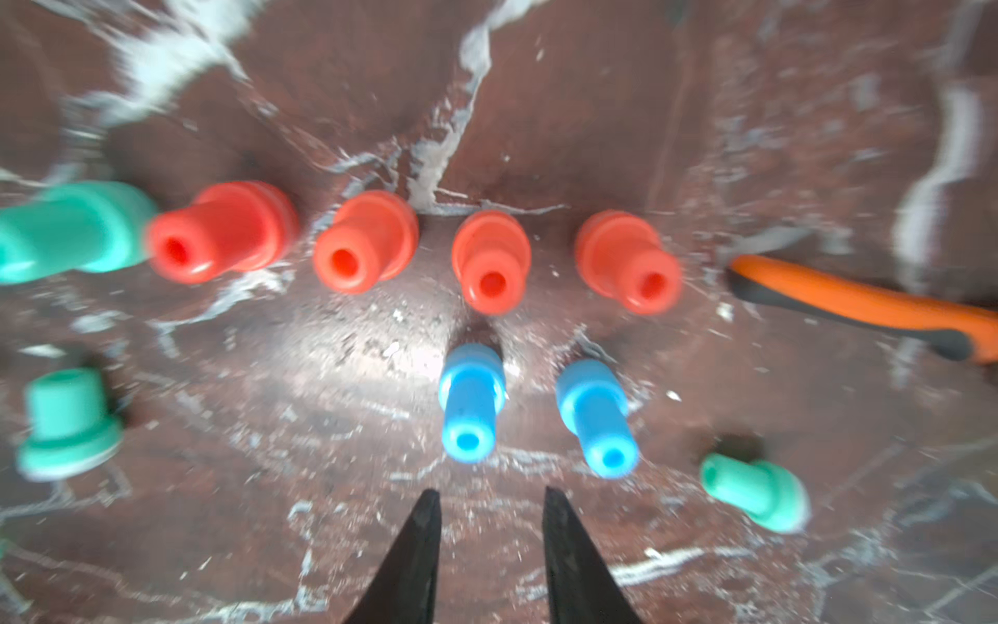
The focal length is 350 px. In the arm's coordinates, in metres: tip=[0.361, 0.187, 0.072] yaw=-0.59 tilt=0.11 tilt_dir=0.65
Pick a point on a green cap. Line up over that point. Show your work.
Green cap: at (757, 486)
Going straight down, the gripper lands at: (490, 447)
Offset right in the image ≈ 0.119 m
Offset up in the image ≈ -0.042 m
Image right, in the arm's axes = (cos(yaw), sin(yaw)) = (cos(-0.59), sin(-0.59)) = (0.831, -0.556)
Image up, in the arm's axes = (-sin(yaw), cos(yaw)) = (0.556, 0.831)
Move = offset right × image right + offset up × image up = 0.119 × (0.831, -0.556) + (-0.042) × (0.556, 0.831) = (0.076, -0.101) m
Goal = tip + move = (0.361, 0.187) + (0.076, -0.101) = (0.437, 0.086) m
Length of the move = √(0.076² + (-0.101)²) = 0.126 m
Lined up already (within 0.02 m)? 0.126 ≥ 0.02, so no
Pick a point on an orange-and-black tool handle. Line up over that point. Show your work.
Orange-and-black tool handle: at (826, 297)
Going straight down, the gripper lands at: (490, 447)
Offset right in the image ≈ 0.112 m
Offset up in the image ≈ 0.043 m
Image right, in the arm's axes = (cos(yaw), sin(yaw)) = (cos(-0.59), sin(-0.59)) = (0.831, -0.556)
Image up, in the arm's axes = (-sin(yaw), cos(yaw)) = (0.556, 0.831)
Move = offset right × image right + offset up × image up = 0.112 × (0.831, -0.556) + 0.043 × (0.556, 0.831) = (0.117, -0.027) m
Goal = tip + move = (0.361, 0.187) + (0.117, -0.027) = (0.478, 0.160) m
Length of the move = √(0.117² + (-0.027)²) = 0.120 m
Lined up already (within 0.02 m)? 0.120 ≥ 0.02, so no
